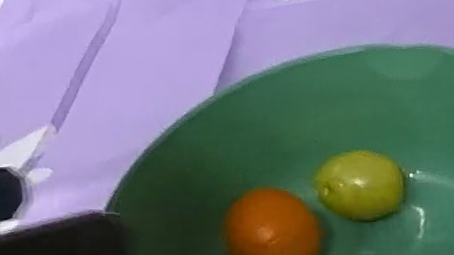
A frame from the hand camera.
Q: In the image, is the small orange @ (270, 227) up or down from the green fruit @ (363, 187)?
(1) down
(2) up
A: (1) down
Q: Is the green fruit @ (363, 187) less broad than 1.8 cm?
(1) Yes
(2) No
A: (2) No
Q: Look at the small orange @ (270, 227): is the green fruit @ (363, 187) to its left or its right in the photo?
(1) right
(2) left
A: (1) right
